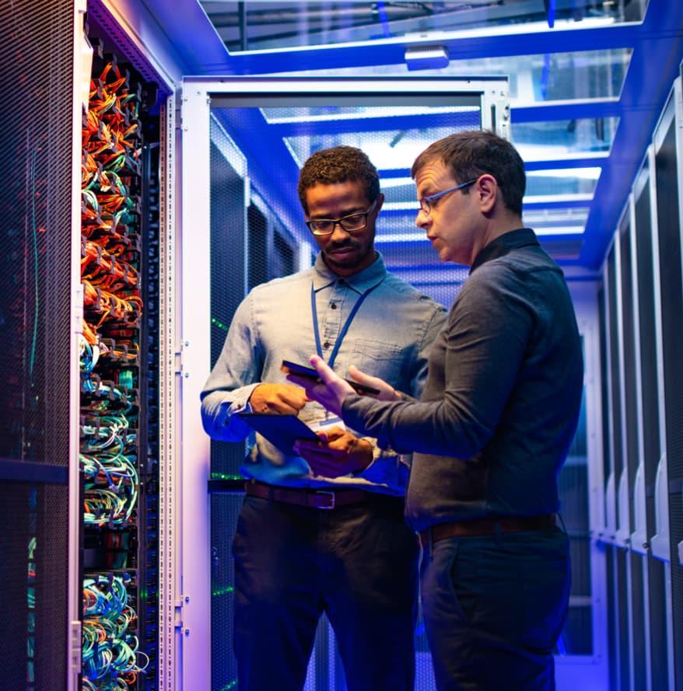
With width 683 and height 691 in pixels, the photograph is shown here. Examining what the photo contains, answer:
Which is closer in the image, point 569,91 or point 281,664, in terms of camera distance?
point 281,664

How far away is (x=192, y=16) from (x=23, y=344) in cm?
155

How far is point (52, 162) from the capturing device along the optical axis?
7.91 ft

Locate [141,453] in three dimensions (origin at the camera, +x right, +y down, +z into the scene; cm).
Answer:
(-65, 35, 322)

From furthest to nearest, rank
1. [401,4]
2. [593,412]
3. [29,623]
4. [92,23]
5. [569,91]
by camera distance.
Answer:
[593,412], [569,91], [401,4], [92,23], [29,623]

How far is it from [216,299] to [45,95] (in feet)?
3.55

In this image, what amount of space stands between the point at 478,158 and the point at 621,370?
4635mm

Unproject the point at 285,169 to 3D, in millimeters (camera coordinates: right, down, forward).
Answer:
(-194, -607, 3383)

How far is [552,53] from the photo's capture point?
13.3ft

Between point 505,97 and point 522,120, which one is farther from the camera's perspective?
point 522,120

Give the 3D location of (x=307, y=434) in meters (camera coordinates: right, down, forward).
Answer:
(-0.08, 0.20, 2.23)

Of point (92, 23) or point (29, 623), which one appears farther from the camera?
point (92, 23)

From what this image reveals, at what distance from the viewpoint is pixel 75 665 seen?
241 centimetres

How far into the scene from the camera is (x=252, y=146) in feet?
11.3

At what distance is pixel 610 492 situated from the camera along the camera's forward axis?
287 inches

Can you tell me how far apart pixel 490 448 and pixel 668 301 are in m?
2.58

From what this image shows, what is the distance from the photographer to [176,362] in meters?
3.24

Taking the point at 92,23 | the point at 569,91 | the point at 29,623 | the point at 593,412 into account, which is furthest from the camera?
the point at 593,412

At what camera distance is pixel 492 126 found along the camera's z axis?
3.27 meters

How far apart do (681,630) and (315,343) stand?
7.49ft

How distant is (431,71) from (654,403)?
213 cm

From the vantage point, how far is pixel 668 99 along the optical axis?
423 cm

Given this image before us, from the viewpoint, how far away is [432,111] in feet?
11.0
